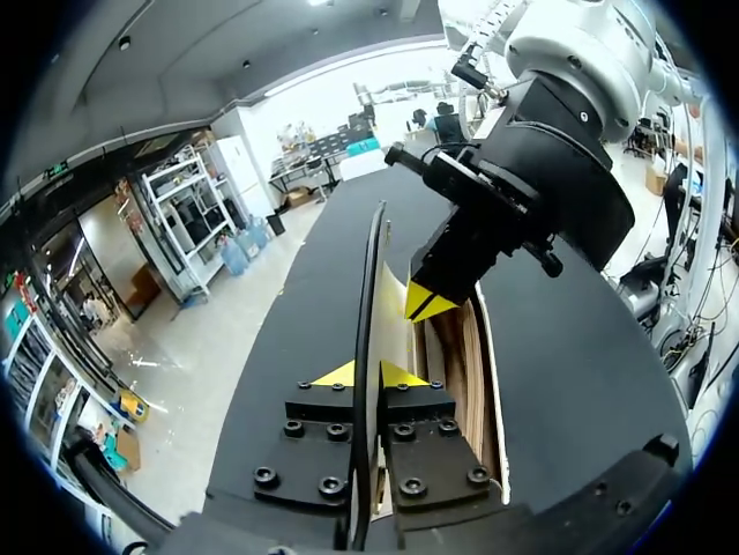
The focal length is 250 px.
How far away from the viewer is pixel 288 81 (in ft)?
12.949

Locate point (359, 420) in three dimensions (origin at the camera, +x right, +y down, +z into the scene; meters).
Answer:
(-0.003, 0.049, 0.073)

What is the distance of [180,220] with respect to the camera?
8.638 ft

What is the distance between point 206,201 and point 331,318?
4.248 meters

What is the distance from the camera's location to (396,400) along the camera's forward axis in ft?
0.258

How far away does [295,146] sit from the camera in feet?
16.382

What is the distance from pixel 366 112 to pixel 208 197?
11.258 feet

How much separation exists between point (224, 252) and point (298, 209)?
2304 mm

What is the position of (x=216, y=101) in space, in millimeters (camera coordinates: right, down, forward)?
(-3330, -3795, 3514)

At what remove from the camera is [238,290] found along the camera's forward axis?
273.5 cm

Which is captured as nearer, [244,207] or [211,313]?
[211,313]

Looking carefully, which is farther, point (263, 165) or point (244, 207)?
point (263, 165)

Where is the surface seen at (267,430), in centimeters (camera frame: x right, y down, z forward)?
(-15.4, 23.4, 29.2)

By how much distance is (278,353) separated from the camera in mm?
427

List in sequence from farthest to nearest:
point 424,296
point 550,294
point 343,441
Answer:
point 550,294 > point 424,296 > point 343,441

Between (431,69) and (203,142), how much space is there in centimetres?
447.0

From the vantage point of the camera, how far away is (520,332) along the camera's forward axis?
0.980 feet

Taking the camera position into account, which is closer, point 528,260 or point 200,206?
point 528,260

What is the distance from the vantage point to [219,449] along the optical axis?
0.269 meters

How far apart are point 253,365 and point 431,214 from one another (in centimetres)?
61.7

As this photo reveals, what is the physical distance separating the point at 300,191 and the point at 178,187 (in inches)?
115.33

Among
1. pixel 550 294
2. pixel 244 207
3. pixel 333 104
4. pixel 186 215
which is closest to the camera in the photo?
pixel 550 294

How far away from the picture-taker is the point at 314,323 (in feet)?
1.538
